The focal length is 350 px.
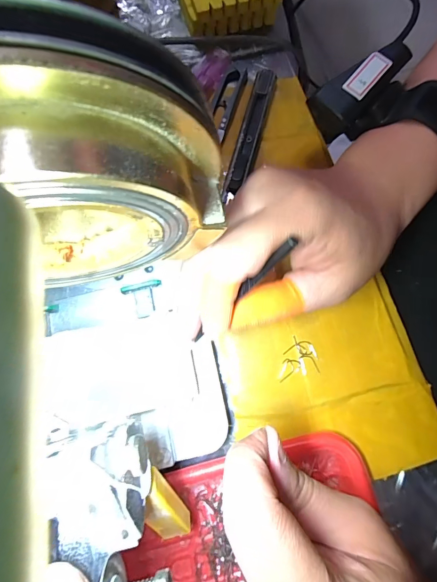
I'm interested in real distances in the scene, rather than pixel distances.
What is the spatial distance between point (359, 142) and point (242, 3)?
0.174m

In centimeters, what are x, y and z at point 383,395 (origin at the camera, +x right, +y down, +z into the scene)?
(11.1, 6.9, 24.7)

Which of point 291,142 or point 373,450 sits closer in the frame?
point 373,450

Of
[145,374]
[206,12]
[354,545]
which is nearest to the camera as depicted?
[354,545]

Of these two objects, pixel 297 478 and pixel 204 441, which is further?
pixel 204 441

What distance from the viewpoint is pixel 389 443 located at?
0.800 ft

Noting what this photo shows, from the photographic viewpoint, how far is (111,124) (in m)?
0.090

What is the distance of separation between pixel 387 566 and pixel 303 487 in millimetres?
38

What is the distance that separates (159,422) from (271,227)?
141 mm

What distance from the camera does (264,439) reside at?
0.509ft

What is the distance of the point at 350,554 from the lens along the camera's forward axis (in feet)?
0.492

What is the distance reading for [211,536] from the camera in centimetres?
23.8

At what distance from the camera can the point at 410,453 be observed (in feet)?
0.795

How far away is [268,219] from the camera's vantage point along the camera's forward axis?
156 mm

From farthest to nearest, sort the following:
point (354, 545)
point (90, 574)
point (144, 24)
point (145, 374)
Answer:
point (144, 24) → point (145, 374) → point (354, 545) → point (90, 574)

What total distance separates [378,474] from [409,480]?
19 millimetres

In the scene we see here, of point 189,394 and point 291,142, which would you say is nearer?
point 189,394

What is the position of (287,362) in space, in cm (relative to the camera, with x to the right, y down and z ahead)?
(4.8, 4.8, 25.0)

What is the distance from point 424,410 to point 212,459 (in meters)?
0.145

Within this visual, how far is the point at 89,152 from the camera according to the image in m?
0.084

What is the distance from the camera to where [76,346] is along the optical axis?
21.8 centimetres

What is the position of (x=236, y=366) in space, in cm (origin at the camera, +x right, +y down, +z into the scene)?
(1.3, 5.0, 25.2)

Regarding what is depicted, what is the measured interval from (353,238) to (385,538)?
0.413 ft
